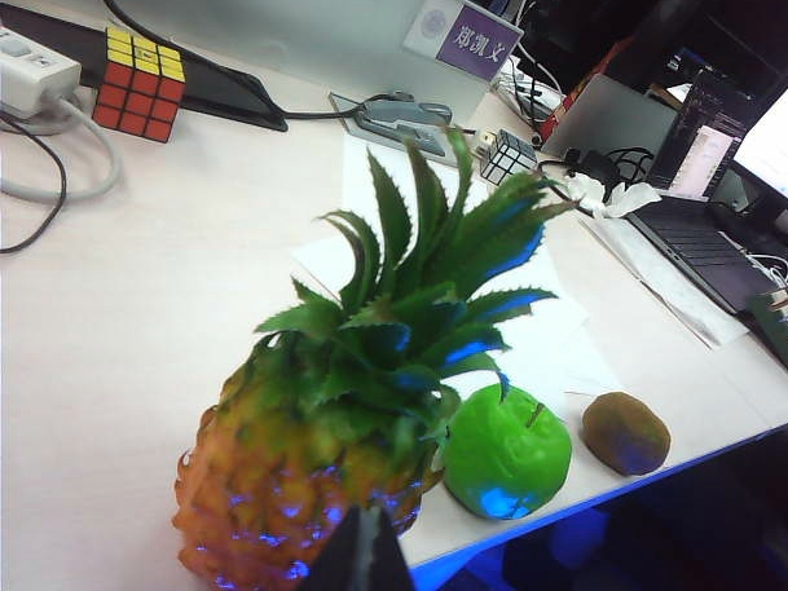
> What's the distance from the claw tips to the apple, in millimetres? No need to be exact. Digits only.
254
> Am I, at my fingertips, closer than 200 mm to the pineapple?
yes
